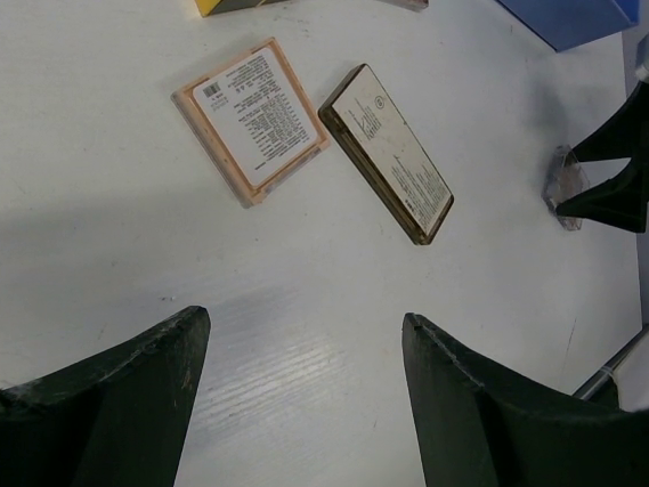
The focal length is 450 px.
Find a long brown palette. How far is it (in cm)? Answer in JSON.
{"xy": [387, 153], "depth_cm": 30.8}
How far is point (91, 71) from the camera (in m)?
0.204
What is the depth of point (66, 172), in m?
0.198
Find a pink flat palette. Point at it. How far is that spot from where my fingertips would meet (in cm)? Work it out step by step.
Where the fingertips would meet: at (302, 321), depth: about 14.9 cm
Pink flat palette: at (252, 119), depth: about 24.4 cm
Forward = object depth - fingertip depth = 24.4 - 14.9 = 9.5 cm
Right of the fingertips: about -3.1 cm
Down from the fingertips: about -9.9 cm
Total distance = sqrt(forward^2 + right^2 + down^2) = sqrt(9.5^2 + (-3.1)^2 + (-9.9)^2) = 14.1 cm
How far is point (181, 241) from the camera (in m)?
0.231
